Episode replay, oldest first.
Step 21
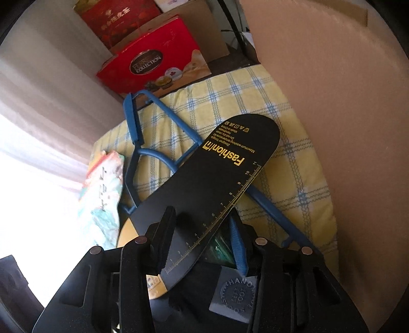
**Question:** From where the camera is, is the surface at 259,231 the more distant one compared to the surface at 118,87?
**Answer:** no

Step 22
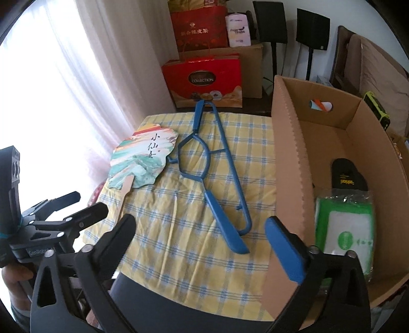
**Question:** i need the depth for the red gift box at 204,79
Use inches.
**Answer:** 22.5

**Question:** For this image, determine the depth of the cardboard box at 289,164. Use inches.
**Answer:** 6.9

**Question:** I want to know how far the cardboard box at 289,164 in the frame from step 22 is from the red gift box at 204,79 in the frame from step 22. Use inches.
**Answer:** 21.6

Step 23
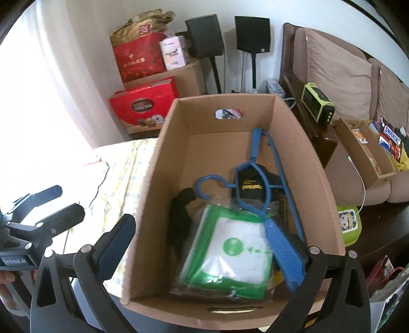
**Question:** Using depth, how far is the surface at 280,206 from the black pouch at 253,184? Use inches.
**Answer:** 2.6

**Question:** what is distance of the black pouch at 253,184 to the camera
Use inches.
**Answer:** 11.2

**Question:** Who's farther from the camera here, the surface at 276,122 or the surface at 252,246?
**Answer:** surface at 276,122

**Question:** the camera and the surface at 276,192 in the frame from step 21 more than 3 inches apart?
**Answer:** yes

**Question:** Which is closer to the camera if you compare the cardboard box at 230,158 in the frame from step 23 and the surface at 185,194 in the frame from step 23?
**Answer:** surface at 185,194 in the frame from step 23

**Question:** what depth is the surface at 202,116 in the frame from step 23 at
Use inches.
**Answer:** 14.3

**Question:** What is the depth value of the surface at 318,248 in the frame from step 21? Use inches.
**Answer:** 3.5

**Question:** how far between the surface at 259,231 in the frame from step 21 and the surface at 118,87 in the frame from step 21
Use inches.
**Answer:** 22.9

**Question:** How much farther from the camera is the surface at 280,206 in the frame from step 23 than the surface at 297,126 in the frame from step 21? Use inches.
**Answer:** 4.8

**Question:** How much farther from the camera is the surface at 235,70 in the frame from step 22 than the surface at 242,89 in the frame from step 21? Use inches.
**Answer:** 13.2

